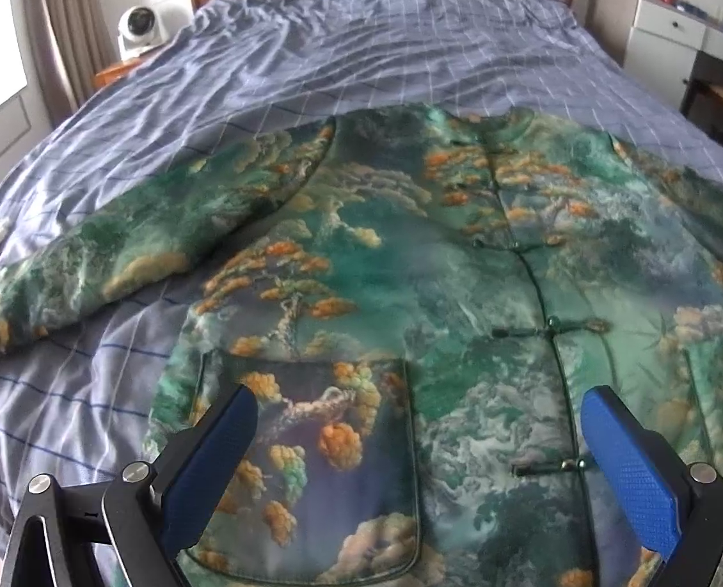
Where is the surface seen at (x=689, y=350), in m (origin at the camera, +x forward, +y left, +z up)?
(0.215, -0.237, -0.045)

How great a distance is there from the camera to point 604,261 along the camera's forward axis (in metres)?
0.296

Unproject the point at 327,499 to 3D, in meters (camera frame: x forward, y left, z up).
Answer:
(0.195, 0.022, -0.111)

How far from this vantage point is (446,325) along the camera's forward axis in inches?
10.40

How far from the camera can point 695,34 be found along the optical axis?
3.245 feet

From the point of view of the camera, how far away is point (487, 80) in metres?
0.653

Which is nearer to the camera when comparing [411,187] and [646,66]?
[411,187]

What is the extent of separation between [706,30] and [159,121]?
83.24 inches

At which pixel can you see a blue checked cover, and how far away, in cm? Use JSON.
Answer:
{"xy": [356, 45], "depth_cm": 89.2}

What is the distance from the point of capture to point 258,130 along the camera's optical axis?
510mm

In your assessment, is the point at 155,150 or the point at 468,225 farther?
the point at 155,150

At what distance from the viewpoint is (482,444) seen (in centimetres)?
20.8

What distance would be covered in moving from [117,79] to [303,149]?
35.27 inches

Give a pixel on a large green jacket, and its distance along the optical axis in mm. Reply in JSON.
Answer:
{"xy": [420, 301], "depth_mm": 280}

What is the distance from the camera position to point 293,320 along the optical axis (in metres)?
0.280

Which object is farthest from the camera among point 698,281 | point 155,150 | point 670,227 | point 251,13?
point 251,13

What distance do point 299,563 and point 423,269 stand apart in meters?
0.221

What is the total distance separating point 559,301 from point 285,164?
308mm

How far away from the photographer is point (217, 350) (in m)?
0.263
